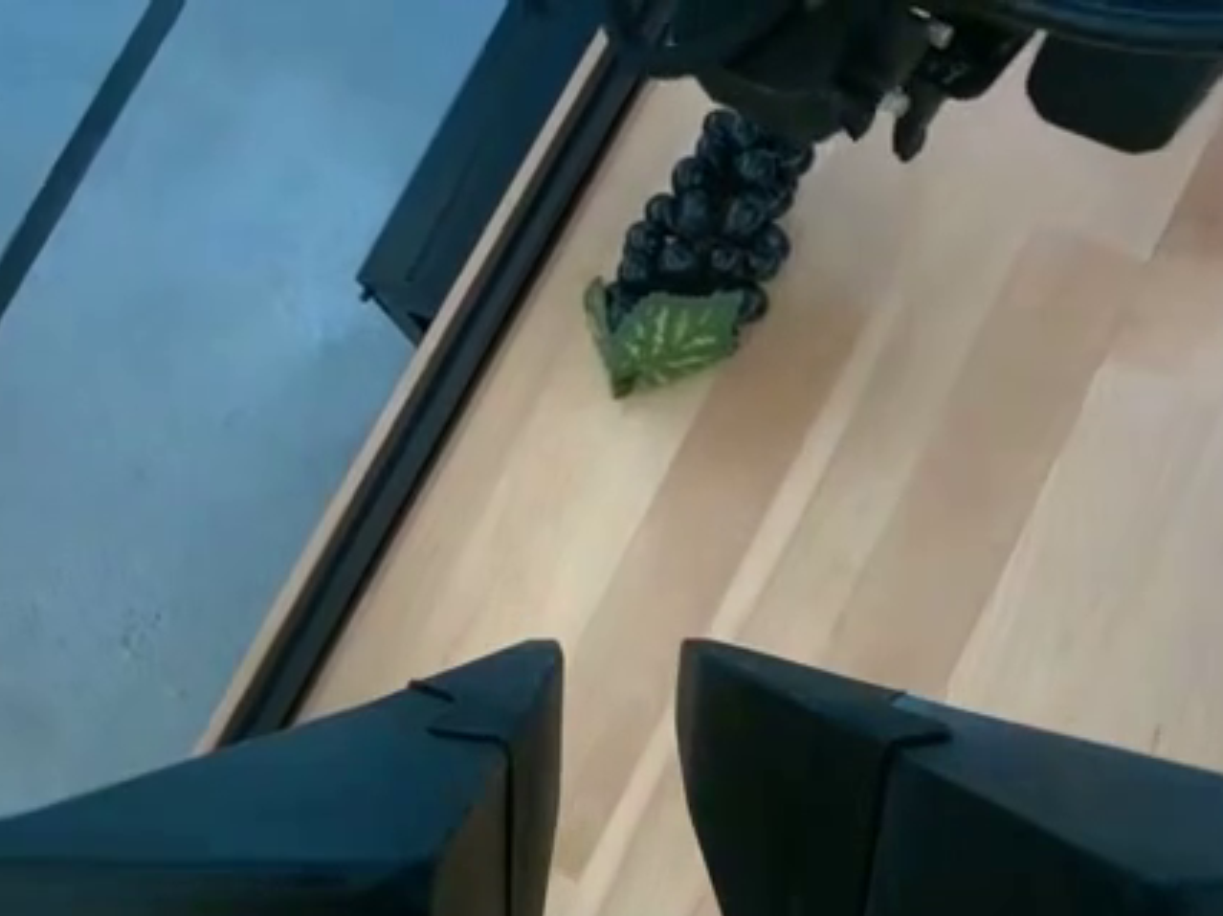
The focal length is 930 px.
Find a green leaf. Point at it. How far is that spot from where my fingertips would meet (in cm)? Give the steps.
Where the fingertips would meet: at (625, 689), depth ~ 11.0 cm
Green leaf: at (661, 343), depth ~ 38.6 cm
Forward = object depth - fingertip depth = 38.6 - 11.0 = 27.6 cm
Right of the fingertips ~ 4.1 cm
Down from the fingertips ~ -9.5 cm
Distance = sqrt(forward**2 + right**2 + down**2) = sqrt(27.6**2 + 4.1**2 + (-9.5)**2) = 29.5 cm
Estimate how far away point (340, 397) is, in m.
1.333
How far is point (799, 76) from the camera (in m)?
0.250
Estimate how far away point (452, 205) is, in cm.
93.0
